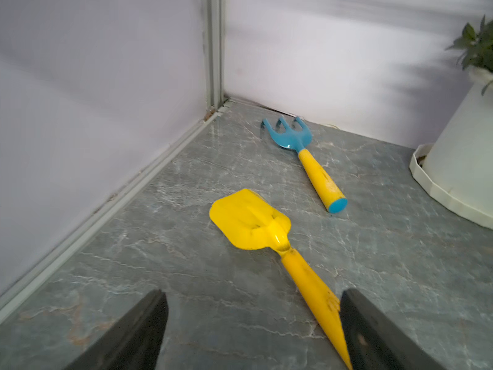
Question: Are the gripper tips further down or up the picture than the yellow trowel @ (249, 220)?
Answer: In the picture, the gripper tips appear further down.

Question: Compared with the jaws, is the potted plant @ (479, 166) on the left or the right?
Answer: Looks like right.

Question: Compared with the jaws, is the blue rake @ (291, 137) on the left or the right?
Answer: Looks like right.

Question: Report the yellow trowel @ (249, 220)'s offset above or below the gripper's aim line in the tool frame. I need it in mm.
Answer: Move the gripper 39 mm down.

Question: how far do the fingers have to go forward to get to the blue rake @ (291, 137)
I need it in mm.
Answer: 262 mm forward.

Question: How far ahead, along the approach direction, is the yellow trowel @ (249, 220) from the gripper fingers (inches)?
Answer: Around 4.2 in forward.

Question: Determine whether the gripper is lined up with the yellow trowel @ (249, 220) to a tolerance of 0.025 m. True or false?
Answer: False

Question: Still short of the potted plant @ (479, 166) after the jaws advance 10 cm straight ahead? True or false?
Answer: True

